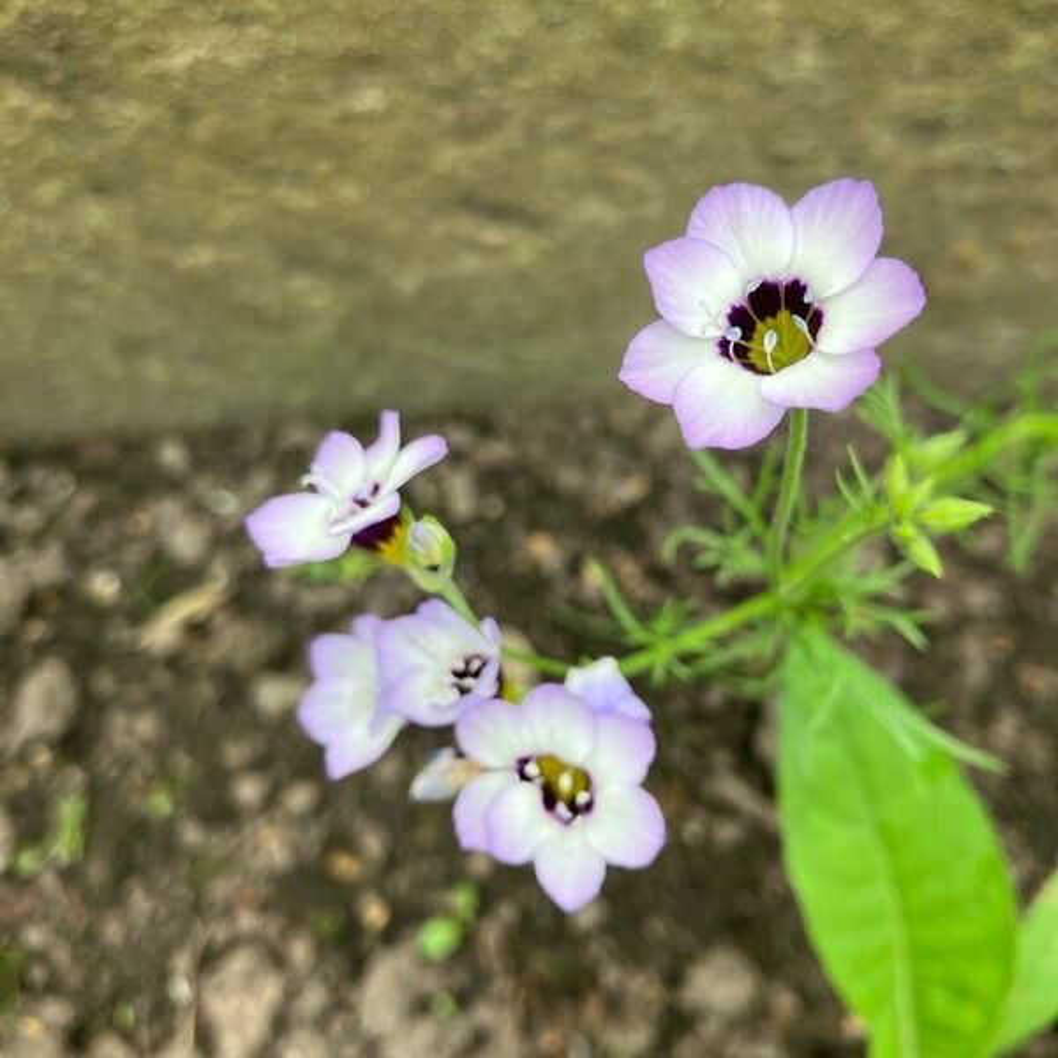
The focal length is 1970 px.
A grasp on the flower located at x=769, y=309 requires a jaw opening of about 0.022 metres.
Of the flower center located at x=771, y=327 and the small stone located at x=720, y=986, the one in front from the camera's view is the flower center.
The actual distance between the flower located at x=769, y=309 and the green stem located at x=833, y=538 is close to 0.027 metres.
